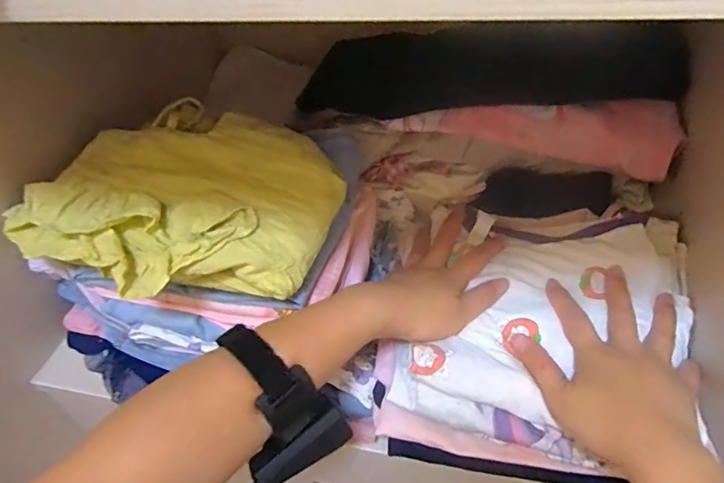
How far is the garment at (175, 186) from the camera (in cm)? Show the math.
Endpoints: (24, 186), (303, 279)
True size ≈ 24.6 cm
Size in the image = √((303 - 24)² + (279 - 186)²) = 294 px
Focal length ≈ 500 px
Distance from the camera = focal length × true size / size in the image = 500 × 24.6 / 294 = 41.8 cm
